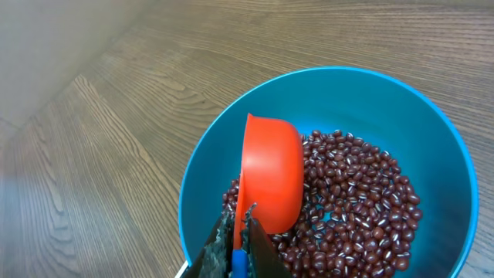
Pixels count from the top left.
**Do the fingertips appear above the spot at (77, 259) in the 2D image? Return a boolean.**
True

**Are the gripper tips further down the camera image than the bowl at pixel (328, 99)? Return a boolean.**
True

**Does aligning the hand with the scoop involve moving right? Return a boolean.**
True

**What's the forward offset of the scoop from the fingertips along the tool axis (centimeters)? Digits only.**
2.5

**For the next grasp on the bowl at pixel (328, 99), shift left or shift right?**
right

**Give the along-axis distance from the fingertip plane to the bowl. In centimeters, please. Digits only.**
12.0

